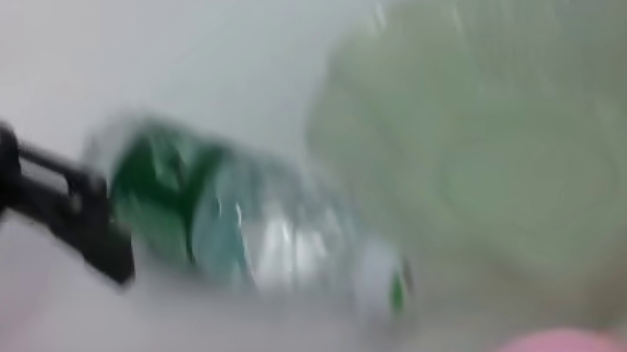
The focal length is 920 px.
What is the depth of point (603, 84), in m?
0.512
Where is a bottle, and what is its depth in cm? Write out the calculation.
Pixel: (223, 211)
Endpoints: (225, 284), (271, 159)
Apparent size = √((271 − 225)² + (284 − 159)²) = 133 px
Real size ≈ 6.2 cm
Distance from the camera = focal length × real size ÷ apparent size = 920 × 6.2 ÷ 133 = 42.9 cm
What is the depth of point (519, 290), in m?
0.430
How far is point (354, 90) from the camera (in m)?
0.480
